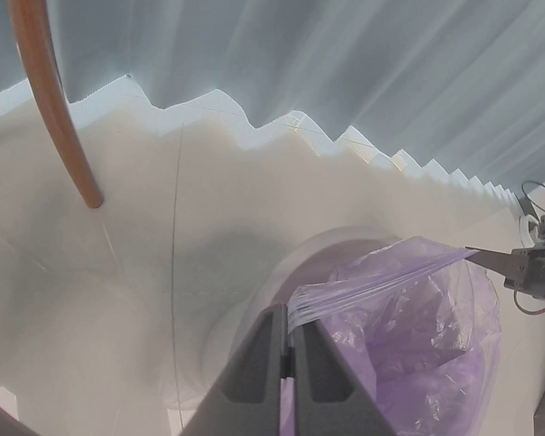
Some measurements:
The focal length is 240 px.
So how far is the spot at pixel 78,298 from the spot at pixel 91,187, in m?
0.149 m
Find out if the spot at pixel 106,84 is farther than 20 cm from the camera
yep
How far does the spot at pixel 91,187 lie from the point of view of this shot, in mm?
281 mm
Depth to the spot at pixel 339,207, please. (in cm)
51.7 cm
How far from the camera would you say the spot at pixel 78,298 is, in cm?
26.6 cm
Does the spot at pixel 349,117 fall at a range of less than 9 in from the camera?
nope
